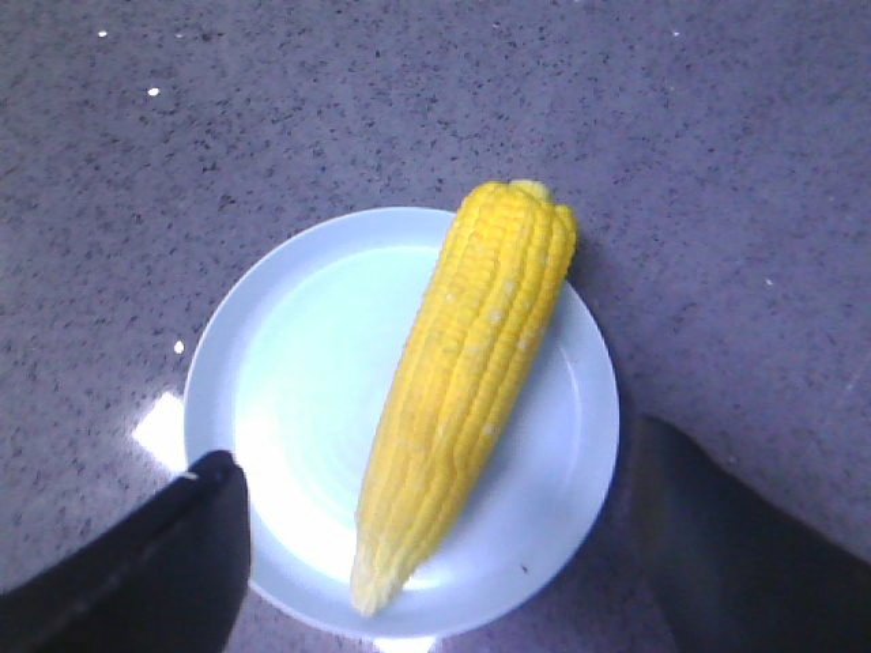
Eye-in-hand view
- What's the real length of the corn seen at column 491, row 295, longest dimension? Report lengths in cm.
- 18.3 cm
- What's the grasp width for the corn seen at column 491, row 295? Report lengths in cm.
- 4.8 cm
